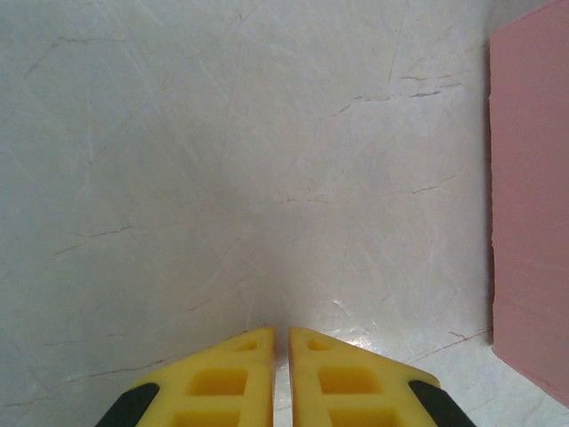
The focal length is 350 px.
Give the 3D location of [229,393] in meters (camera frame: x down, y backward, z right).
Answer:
(0.037, -0.072, -0.010)

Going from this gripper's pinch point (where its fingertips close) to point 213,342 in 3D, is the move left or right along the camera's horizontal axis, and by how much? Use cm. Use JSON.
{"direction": "left", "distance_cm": 1.8}

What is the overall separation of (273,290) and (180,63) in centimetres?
6.0

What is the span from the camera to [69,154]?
75 mm

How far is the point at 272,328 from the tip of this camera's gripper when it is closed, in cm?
0.9

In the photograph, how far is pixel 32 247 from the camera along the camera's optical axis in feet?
0.248

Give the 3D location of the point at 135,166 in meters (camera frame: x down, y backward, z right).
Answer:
(-0.011, -0.079, -0.033)

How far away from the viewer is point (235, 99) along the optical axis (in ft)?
0.275

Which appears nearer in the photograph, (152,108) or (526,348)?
(152,108)

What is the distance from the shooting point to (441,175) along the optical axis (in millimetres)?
104

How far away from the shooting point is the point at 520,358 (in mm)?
103

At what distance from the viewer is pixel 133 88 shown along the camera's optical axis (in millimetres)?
77

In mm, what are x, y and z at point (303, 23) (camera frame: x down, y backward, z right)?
(-47, -86, 6)

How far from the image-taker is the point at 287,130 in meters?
0.089

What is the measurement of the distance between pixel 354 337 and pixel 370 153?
54 mm

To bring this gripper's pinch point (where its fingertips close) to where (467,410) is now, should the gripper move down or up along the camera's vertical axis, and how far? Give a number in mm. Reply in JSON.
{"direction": "down", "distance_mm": 33}

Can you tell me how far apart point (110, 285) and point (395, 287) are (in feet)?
0.256

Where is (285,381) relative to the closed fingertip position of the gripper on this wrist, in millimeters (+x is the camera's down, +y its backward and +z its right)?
(12, -5, 1)

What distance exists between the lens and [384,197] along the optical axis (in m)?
0.099

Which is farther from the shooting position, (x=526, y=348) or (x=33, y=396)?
(x=526, y=348)

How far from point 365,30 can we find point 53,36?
0.073 metres

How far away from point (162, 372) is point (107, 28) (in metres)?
0.072

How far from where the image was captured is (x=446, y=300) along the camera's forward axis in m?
0.111
